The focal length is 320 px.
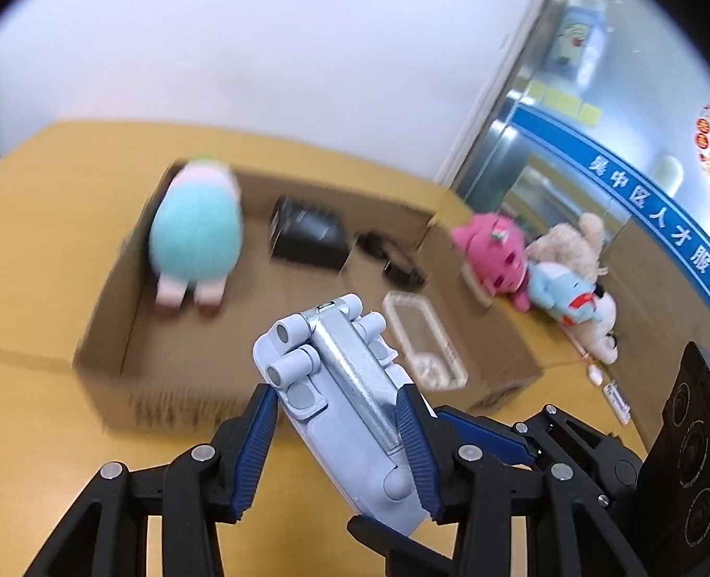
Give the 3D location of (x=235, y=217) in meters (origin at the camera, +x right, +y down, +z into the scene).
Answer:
(-0.113, -0.069, 0.286)

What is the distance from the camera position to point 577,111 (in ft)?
2.221

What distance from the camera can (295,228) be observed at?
0.394 m

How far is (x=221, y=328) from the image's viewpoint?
0.291m

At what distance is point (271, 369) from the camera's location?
11.3 cm

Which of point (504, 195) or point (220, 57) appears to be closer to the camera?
point (220, 57)

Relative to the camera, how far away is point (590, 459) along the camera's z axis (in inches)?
4.71

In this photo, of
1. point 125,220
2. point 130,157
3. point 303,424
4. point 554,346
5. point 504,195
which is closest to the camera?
point 303,424

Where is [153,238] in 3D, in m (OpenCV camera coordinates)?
(-0.180, -0.048, 0.246)

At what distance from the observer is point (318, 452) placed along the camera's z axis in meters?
0.110

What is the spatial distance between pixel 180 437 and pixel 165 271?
0.150 meters

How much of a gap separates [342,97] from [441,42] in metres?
0.362

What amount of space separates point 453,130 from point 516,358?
2.876 feet

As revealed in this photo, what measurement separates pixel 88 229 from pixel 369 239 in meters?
0.425

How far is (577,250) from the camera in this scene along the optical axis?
22.84 inches

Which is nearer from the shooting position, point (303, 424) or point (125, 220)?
point (303, 424)

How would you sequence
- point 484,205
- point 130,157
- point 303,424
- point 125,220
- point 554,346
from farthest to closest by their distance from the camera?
point 484,205 → point 554,346 → point 130,157 → point 125,220 → point 303,424

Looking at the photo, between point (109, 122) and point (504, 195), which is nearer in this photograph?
point (109, 122)

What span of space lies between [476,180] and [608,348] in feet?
2.481

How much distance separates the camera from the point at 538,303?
565 mm

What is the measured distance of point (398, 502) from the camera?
4.15 inches

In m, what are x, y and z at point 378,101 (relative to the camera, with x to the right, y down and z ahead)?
(0.076, -0.556, 0.839)

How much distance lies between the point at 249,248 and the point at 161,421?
26.6 cm
